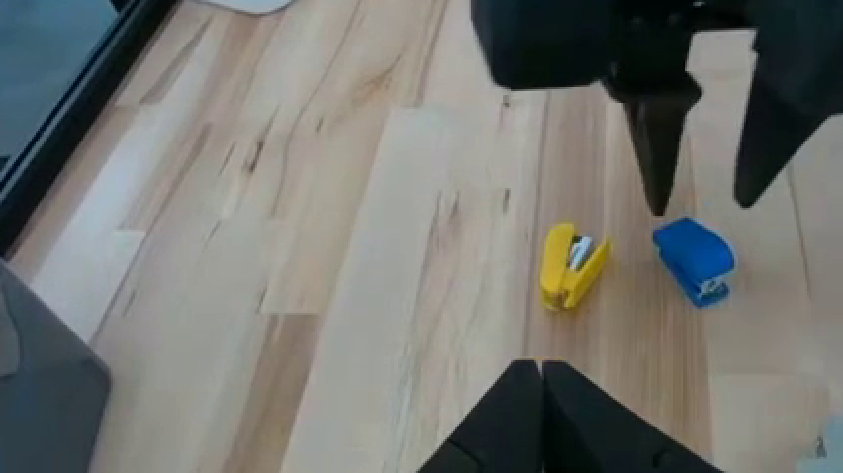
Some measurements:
[request] Jaw opening for the blue stapler located at (x=693, y=260)? Give it in centimeters. Reply in plain English.
[reply] About 2.7 centimeters across.
[request] Need the blue stapler located at (x=693, y=260)'s length. Give it in centimeters. Reply in plain English.
[reply] around 4.1 centimeters
